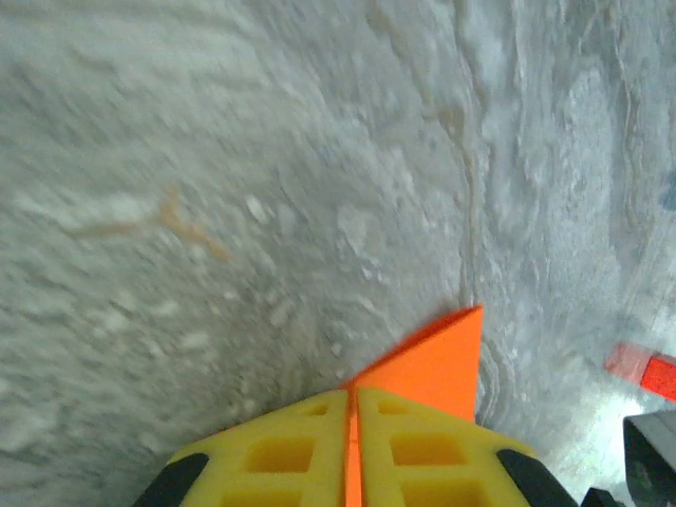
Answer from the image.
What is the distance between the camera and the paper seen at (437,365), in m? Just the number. 0.113
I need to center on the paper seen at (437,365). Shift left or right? right
